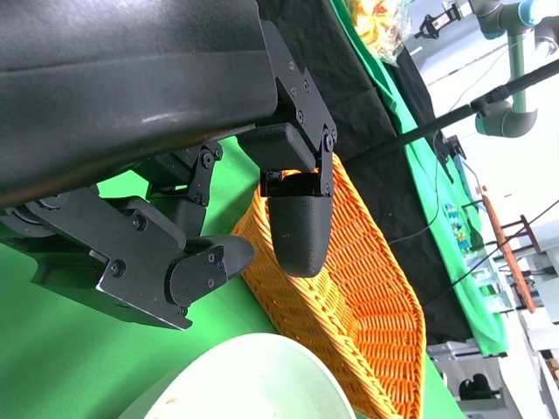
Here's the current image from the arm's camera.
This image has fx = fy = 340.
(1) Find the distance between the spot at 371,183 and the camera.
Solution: 0.854 m.
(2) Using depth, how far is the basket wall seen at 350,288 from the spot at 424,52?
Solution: 1.270 m.
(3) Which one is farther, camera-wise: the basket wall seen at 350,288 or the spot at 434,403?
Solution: The spot at 434,403.
